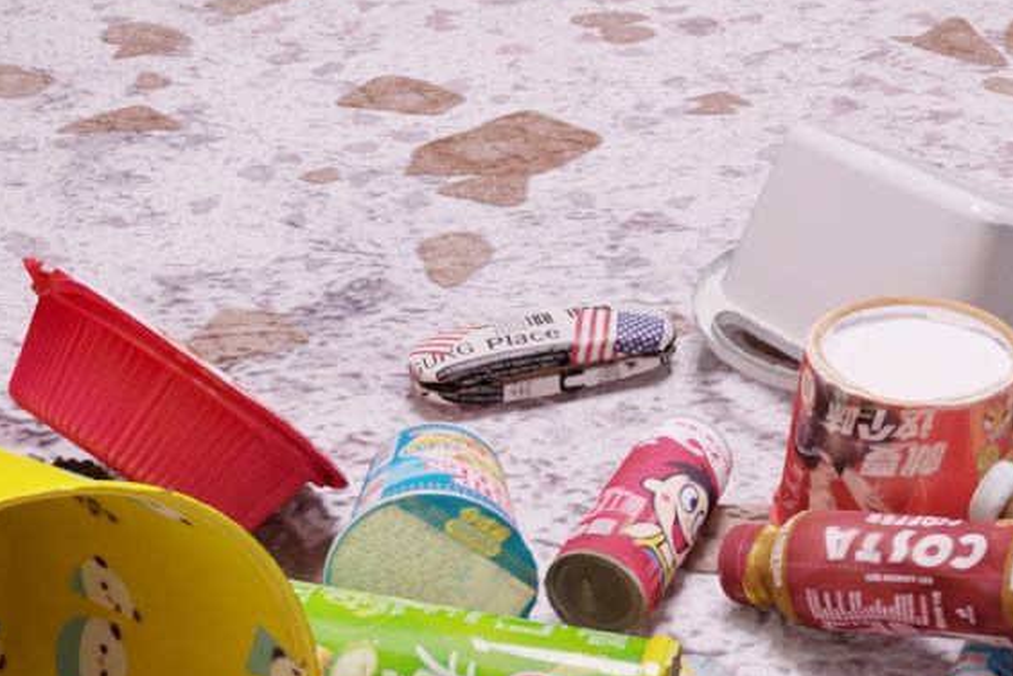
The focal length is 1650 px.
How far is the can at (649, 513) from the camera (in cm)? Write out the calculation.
Edge pixels: (706, 423), (575, 626)
True size ~ 12.1 cm
Apparent size = sqrt((706 - 575)**2 + (626 - 423)**2) = 242 px
Depth = focal length * true size / apparent size = 1650 * 12.1 / 242 = 82.5 cm
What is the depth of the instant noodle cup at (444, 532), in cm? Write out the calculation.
Edge pixels: (322, 576), (539, 576)
True size ~ 10.5 cm
Apparent size = 539 - 322 = 217 px
Depth = focal length * true size / apparent size = 1650 * 10.5 / 217 = 79.8 cm
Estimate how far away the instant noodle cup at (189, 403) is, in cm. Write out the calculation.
Edge pixels: (26, 270), (345, 478)
True size ~ 19.1 cm
Apparent size = sqrt((345 - 26)**2 + (478 - 270)**2) = 381 px
Depth = focal length * true size / apparent size = 1650 * 19.1 / 381 = 82.7 cm
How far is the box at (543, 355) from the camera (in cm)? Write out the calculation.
Edge pixels: (408, 375), (676, 331)
True size ~ 16.2 cm
Apparent size = sqrt((676 - 408)**2 + (375 - 331)**2) = 272 px
Depth = focal length * true size / apparent size = 1650 * 16.2 / 272 = 98.3 cm
